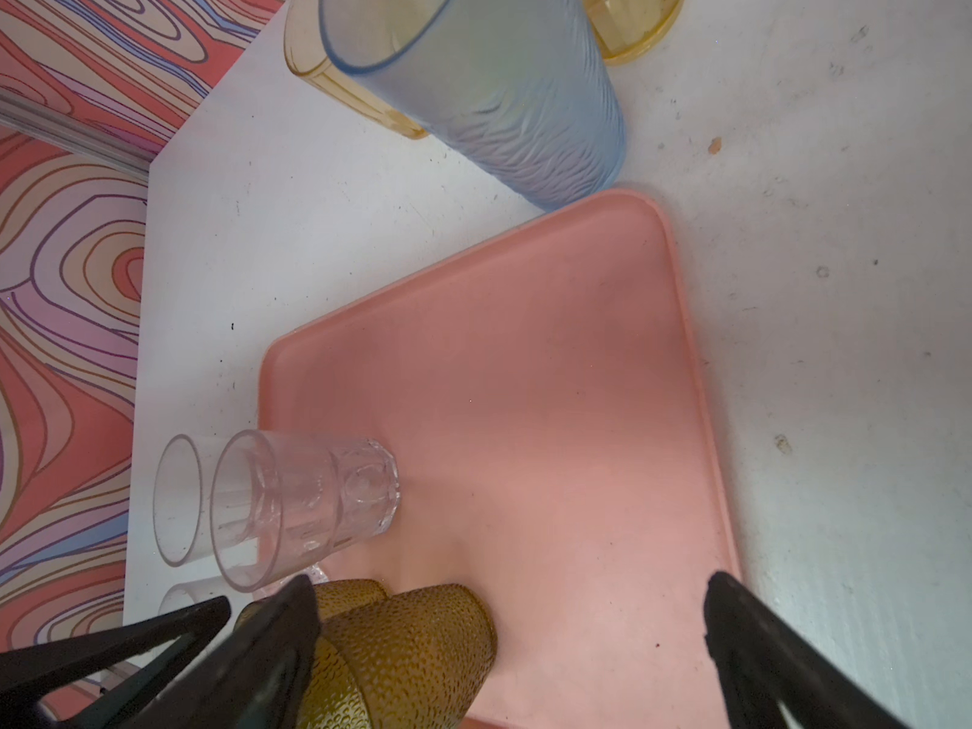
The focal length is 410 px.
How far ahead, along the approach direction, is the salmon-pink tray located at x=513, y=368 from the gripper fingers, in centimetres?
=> Something like 16.4 centimetres.
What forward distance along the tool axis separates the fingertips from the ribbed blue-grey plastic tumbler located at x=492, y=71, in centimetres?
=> Roughly 10.1 centimetres ahead of the tips.
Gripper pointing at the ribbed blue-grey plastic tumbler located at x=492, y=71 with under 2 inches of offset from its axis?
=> No.
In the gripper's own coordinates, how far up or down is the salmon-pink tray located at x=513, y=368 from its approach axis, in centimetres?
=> The gripper should go 2.8 centimetres down.
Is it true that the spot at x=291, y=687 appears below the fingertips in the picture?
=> Yes.
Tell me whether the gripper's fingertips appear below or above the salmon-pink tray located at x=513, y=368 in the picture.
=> In the picture, the gripper's fingertips are below the salmon-pink tray located at x=513, y=368.
